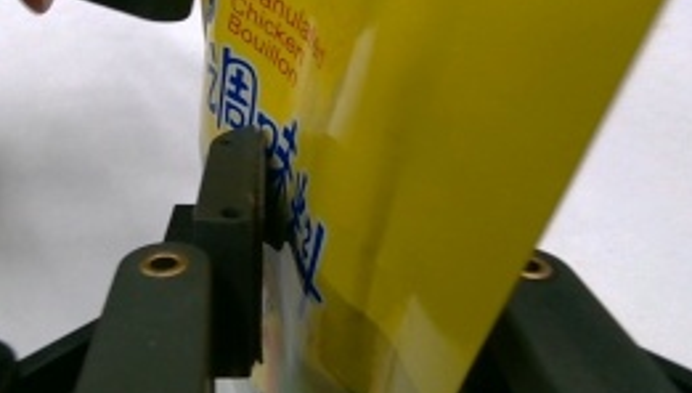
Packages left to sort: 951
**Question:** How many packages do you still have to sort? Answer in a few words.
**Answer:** 951 packages

**Question:** Tell me the distance from the viewpoint to the pouch at x=441, y=6. Measure in centimetres. A rough figure will do. Leave out the unit.
**Answer:** 5

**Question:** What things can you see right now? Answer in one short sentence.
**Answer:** I can see a yellow chicken bouillon package, dark gripper jaws, a bit of what looks like a fingertip, and a pale background.

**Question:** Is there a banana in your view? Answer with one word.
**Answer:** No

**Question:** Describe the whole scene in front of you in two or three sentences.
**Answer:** A yellow package of granulated chicken bouillon, with blue Asian characters and red English text, is between the dark jaws of my gripper. The background is a plain, pale white or grey surface. Part of what looks like a fingertip shows at the top left corner.

